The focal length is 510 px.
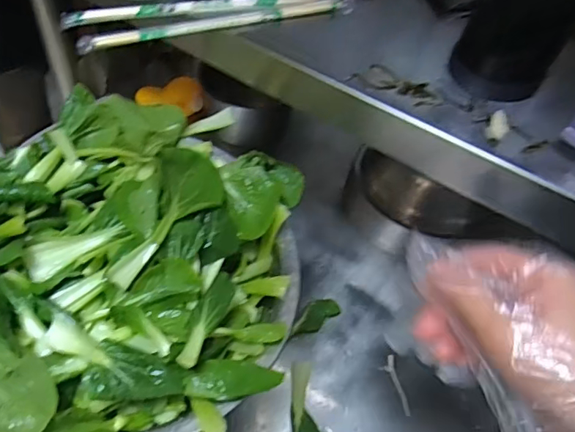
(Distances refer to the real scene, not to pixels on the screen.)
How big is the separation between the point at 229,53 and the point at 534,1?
0.860 feet

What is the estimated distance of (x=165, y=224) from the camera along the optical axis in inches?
15.21

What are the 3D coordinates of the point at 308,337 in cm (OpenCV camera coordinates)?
(2.2, 14.5, 61.5)

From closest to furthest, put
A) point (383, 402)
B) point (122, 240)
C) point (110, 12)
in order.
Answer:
point (122, 240) < point (110, 12) < point (383, 402)

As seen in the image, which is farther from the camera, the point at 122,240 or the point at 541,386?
the point at 122,240

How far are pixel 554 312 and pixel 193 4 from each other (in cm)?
37.4

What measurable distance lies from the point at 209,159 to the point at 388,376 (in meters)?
0.316

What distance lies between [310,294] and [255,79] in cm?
26.9

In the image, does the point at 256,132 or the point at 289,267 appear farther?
the point at 256,132

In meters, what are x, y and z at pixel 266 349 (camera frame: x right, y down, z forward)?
(-0.016, 0.097, 0.372)

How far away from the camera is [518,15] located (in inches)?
15.57

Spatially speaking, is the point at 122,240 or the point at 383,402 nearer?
the point at 122,240

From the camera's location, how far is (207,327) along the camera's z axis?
35.2cm

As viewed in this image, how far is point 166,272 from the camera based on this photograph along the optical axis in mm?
378

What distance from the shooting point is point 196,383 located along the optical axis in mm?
340

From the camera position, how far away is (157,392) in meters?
0.334

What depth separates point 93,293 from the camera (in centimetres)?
36.7

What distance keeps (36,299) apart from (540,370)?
31.5 centimetres

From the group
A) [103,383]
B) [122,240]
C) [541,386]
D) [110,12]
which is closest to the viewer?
[541,386]

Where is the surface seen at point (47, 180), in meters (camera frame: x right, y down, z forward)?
(-0.204, -0.031, 0.409)

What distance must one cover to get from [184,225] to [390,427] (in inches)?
12.86

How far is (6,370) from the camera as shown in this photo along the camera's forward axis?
12.00 inches

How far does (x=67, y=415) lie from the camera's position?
30.4 centimetres
